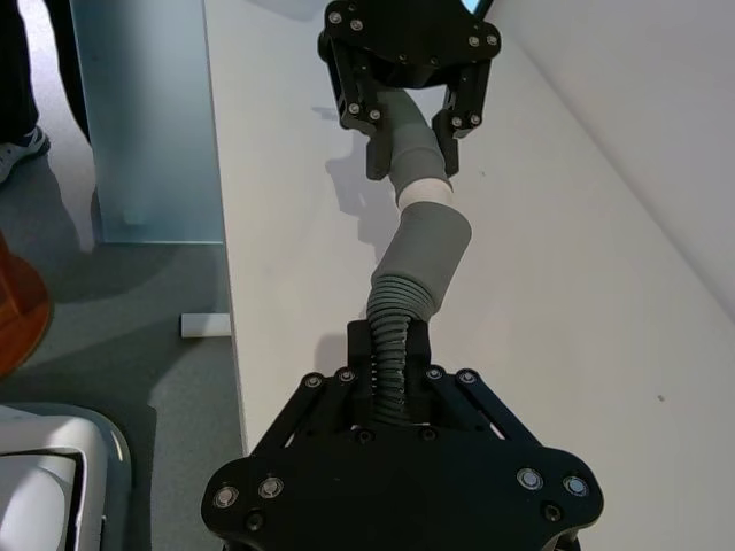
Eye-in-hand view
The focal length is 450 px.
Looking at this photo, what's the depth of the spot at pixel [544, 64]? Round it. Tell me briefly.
That's 72 cm.

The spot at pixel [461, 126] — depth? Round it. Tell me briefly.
Around 23 cm.

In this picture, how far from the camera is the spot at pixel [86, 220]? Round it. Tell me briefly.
139 cm or so.

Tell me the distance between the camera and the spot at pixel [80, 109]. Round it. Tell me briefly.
The camera is 114 cm from the spot at pixel [80, 109].

